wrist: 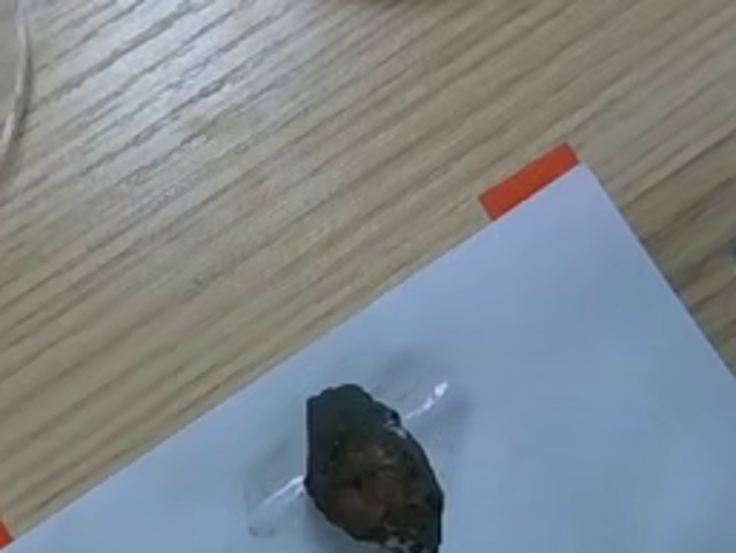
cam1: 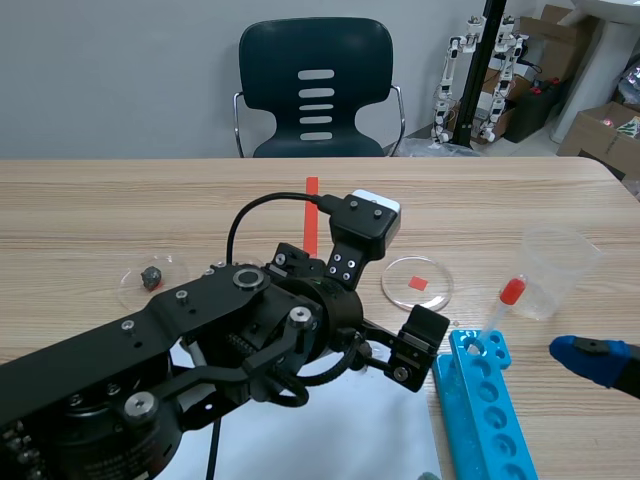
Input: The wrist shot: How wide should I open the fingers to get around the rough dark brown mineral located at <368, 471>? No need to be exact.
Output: 2cm
